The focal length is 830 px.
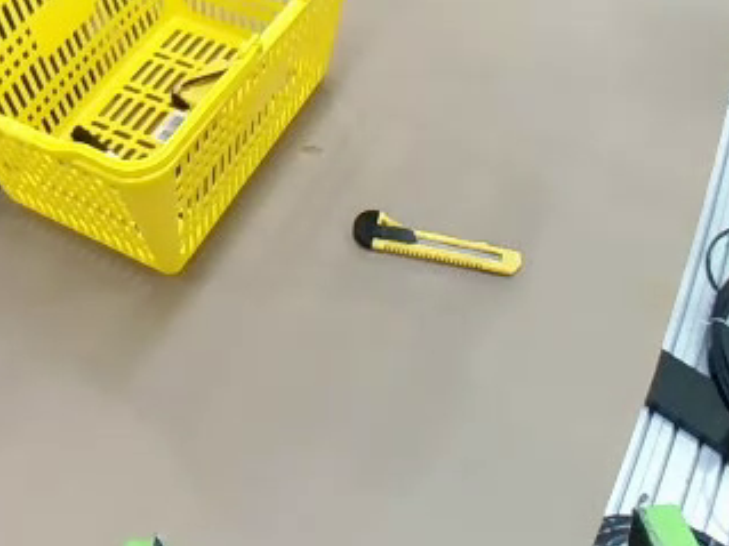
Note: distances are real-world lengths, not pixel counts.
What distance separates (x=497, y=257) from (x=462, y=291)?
4.3 centimetres

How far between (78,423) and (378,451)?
0.231 meters

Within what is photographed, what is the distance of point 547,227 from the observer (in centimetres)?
72.5

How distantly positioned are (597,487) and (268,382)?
266 millimetres

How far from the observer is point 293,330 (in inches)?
25.96

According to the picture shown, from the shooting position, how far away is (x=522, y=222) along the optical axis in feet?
2.379

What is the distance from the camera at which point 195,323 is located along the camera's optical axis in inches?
25.92

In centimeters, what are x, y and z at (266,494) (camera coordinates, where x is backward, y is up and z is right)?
(-58.7, -16.2, -7.1)

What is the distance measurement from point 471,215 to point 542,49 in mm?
246

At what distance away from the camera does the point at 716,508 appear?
0.737 metres

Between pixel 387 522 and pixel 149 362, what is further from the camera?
pixel 149 362

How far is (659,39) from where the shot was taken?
34.48 inches

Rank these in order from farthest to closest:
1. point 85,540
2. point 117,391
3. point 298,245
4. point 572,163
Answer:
point 572,163 → point 298,245 → point 117,391 → point 85,540

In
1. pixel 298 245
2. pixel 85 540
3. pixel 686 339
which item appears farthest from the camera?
pixel 686 339

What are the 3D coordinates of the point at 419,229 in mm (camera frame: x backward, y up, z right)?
(-715, 38, 47)

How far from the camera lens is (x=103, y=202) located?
1.919 ft

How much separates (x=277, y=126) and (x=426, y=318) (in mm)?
216

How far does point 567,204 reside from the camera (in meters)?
0.740

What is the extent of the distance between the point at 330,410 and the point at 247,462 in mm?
75

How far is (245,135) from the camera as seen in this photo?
658mm

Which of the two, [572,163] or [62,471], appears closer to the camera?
[62,471]

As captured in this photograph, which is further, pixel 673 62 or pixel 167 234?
pixel 673 62

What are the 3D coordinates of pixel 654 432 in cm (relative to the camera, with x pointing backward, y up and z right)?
(-77.6, -15.7, 28.7)
